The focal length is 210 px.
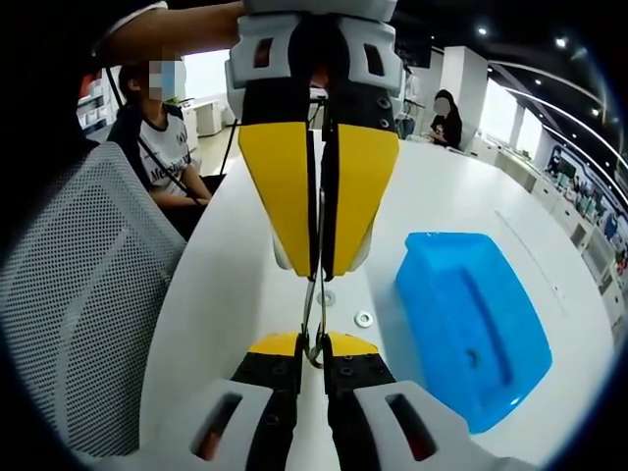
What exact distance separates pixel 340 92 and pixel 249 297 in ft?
0.54

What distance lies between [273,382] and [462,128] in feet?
8.16

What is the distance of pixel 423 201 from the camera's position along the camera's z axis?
12.52 inches

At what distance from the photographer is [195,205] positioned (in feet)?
2.08

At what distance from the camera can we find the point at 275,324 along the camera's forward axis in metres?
0.15

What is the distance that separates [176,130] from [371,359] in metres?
0.88

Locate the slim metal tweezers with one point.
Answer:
(314,305)

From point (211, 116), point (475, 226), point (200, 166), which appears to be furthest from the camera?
point (211, 116)

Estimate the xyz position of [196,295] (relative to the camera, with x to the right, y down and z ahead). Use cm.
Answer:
(-11.0, 5.1, 16.3)

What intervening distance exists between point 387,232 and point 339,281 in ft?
0.33

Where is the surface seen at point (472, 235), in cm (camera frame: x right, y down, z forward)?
(16.3, -0.4, 17.3)

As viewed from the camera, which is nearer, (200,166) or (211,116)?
(200,166)

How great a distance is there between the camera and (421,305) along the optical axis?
14.1 cm

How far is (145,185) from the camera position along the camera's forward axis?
1.602 ft

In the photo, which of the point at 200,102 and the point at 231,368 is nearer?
the point at 231,368

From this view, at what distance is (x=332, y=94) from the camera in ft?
0.19

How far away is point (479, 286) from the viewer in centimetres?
17.7

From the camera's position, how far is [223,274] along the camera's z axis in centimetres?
18.5
